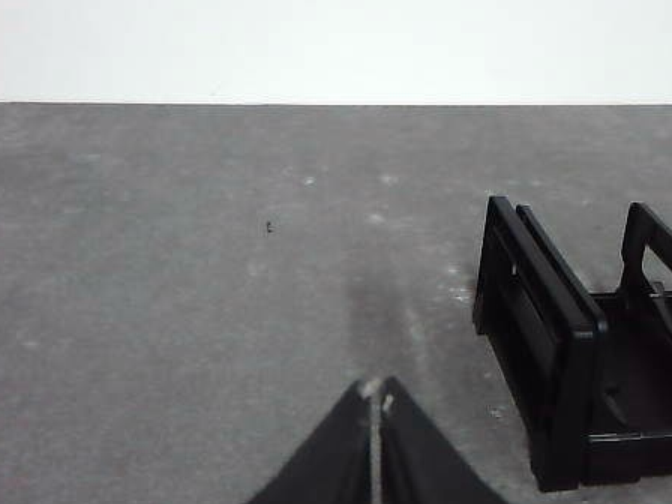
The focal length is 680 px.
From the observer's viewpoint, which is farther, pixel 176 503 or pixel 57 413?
pixel 57 413

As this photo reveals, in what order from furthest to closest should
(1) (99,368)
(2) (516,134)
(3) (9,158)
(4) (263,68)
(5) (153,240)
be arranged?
1. (4) (263,68)
2. (2) (516,134)
3. (3) (9,158)
4. (5) (153,240)
5. (1) (99,368)

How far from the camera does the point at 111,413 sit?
12.53 inches

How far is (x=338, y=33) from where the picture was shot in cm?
69.1

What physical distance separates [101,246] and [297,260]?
0.422 feet

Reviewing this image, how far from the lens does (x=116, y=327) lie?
37.6cm

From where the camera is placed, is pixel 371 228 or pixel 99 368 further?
pixel 371 228

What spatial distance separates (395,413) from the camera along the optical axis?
0.355ft

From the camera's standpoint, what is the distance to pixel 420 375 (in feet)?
1.11

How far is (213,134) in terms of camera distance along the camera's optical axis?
2.114 feet

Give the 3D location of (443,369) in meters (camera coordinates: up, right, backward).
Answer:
(-0.060, 0.054, -0.343)

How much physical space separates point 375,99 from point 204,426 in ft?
1.61

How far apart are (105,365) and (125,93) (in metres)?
0.44

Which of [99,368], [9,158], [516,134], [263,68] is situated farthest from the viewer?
[263,68]

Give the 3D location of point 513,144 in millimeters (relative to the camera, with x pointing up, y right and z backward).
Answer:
(100, 166, -626)

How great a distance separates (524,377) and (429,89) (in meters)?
0.47

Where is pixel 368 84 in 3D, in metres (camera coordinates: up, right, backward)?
(0.178, 0.034, -0.717)

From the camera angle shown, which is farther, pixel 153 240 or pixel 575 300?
pixel 153 240

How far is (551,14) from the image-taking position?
0.69 m

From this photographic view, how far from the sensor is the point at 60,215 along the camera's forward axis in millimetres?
493

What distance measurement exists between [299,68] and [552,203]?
12.59 inches

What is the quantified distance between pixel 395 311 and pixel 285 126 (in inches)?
12.87

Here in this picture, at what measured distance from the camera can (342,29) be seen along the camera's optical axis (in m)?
0.69
